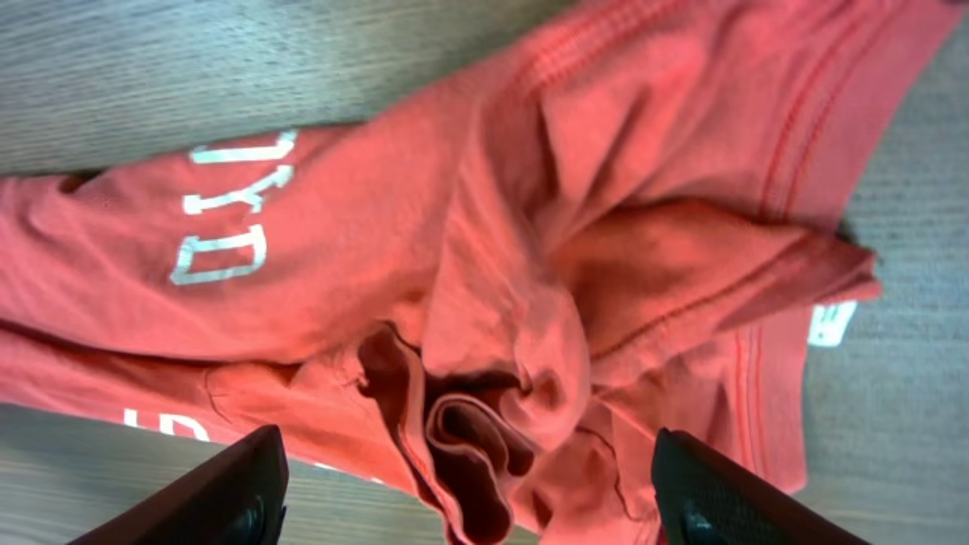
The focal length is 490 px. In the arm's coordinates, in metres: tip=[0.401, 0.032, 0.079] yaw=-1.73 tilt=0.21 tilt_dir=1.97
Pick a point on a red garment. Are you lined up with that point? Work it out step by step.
Red garment: pixel (482, 282)
Going straight down, the gripper lands at: (516, 289)
Error right in the picture ≈ -0.011 m
Error up in the picture ≈ -0.002 m
Picture right, in the arm's axes = (cos(yaw), sin(yaw)) = (cos(-1.73), sin(-1.73)) = (-0.159, -0.987)
Picture up, in the arm's axes = (-sin(yaw), cos(yaw)) = (0.987, -0.159)
Move = error right × picture right + error up × picture up = -0.011 × (-0.159, -0.987) + (-0.002) × (0.987, -0.159) = (0.000, 0.011) m
Goal = tip + move = (0.401, 0.032) + (0.000, 0.011) = (0.401, 0.043) m
Length of the move = √(0.000² + 0.011²) = 0.011 m
Lined up (within 0.02 m)? 0.011 < 0.02, so yes
